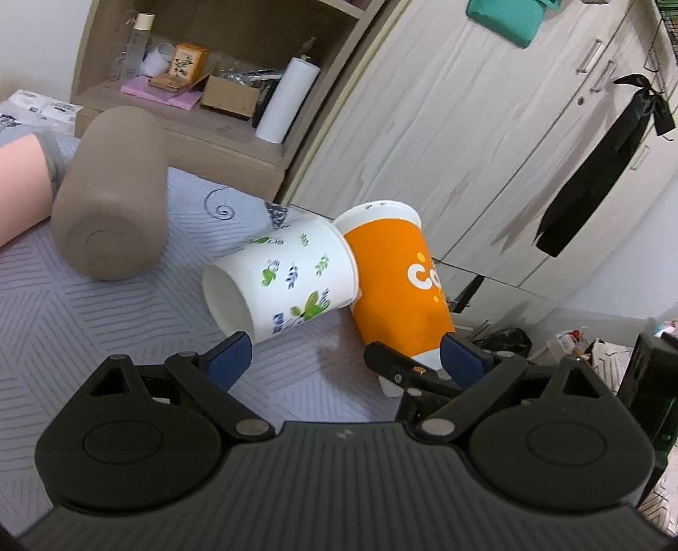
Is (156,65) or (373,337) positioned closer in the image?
(373,337)

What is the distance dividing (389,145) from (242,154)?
0.250 metres

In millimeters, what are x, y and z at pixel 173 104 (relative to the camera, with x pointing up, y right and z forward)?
(302, -325, 483)

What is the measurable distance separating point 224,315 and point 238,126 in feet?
1.616

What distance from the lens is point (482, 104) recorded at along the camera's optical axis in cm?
44.7

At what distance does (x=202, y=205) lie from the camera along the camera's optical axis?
251mm

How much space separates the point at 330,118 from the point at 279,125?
0.445ft

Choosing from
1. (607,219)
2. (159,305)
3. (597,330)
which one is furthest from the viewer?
(597,330)

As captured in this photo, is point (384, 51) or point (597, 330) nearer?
point (384, 51)

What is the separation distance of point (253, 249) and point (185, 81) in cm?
57.7

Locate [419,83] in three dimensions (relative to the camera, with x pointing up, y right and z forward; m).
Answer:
(0.273, 0.115, 0.418)

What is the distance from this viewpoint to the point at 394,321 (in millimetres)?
203

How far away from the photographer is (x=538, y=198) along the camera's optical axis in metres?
0.608

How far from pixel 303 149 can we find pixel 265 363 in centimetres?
42.3

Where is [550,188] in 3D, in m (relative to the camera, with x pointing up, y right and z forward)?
(0.167, 0.464, 0.590)

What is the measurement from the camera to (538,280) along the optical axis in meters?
0.838

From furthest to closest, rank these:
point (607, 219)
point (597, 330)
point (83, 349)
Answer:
point (597, 330), point (607, 219), point (83, 349)

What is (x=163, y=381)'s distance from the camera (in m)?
0.081

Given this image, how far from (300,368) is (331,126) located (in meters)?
0.384

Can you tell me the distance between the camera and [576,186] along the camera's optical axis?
49.5 centimetres

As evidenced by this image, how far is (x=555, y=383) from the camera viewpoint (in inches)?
2.74

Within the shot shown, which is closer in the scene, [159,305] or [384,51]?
[159,305]

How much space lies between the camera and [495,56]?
1.261 ft
